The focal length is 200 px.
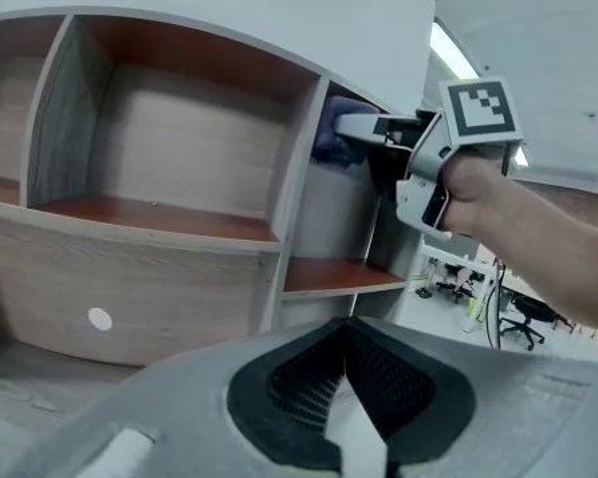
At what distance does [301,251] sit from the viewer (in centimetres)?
41.0

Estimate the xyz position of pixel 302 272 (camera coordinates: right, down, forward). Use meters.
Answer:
(0.005, 0.055, 0.336)

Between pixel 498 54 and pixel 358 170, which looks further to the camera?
pixel 498 54

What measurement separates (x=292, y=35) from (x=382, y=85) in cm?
22.5

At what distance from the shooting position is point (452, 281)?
2.603 meters

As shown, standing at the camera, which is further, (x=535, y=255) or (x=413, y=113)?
(x=413, y=113)

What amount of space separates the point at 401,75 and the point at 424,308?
2621mm

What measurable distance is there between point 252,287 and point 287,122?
297 mm

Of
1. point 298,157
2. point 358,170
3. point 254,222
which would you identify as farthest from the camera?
point 358,170

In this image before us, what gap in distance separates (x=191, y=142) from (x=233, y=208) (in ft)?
0.403

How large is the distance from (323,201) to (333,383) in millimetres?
335

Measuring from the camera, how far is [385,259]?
0.411 metres

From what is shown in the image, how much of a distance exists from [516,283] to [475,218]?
2.149 metres

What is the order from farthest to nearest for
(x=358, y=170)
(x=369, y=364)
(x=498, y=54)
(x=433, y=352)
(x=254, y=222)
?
(x=498, y=54), (x=358, y=170), (x=254, y=222), (x=369, y=364), (x=433, y=352)

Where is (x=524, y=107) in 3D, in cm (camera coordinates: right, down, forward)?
(278.8, -167.2, 123.9)

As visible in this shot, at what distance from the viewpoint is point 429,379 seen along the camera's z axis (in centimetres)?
5.4

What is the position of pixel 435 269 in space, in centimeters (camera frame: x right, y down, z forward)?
(211.7, 54.1, 273.9)

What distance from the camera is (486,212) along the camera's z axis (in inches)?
5.29

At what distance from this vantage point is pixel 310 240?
41.1 centimetres

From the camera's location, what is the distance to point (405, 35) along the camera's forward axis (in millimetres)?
323

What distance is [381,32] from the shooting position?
306 mm

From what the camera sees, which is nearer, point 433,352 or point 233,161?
point 433,352

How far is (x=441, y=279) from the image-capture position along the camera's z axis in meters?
2.757
